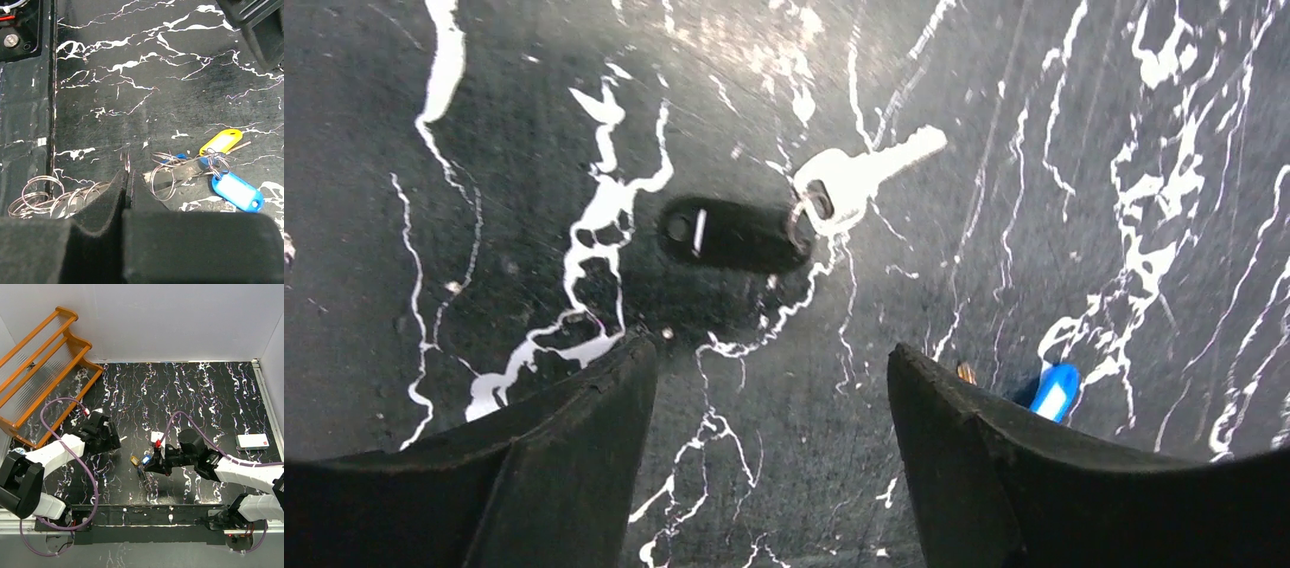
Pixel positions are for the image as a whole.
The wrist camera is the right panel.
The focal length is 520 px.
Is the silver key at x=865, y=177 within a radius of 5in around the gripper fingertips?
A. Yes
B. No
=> A
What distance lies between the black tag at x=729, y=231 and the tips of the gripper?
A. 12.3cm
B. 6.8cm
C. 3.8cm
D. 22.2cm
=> C
